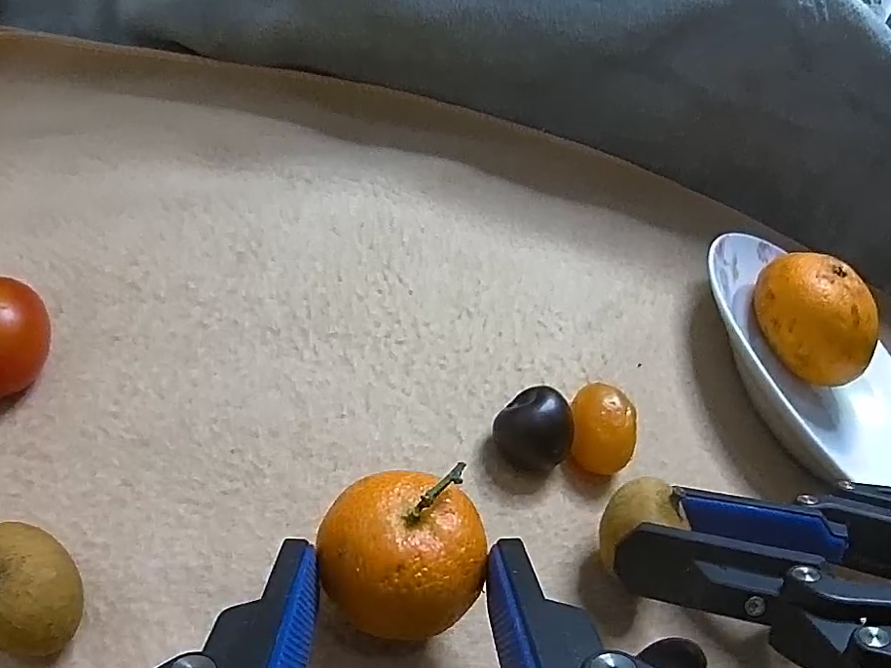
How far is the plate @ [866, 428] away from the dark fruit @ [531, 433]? 23.6 cm
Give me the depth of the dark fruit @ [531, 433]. 16.5 cm
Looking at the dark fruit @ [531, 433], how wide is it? 2.5 cm
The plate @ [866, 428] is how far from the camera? 25.7 cm
